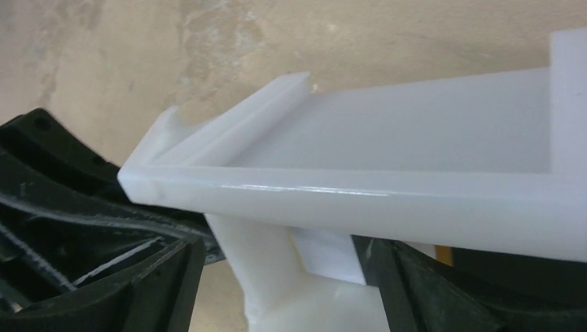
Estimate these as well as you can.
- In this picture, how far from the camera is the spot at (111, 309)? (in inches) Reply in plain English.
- It's about 3.0in away.
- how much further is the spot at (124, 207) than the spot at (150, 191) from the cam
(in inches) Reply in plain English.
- By about 2.0in.
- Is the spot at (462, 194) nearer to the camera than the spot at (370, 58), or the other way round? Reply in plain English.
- The closer one is the spot at (462, 194).
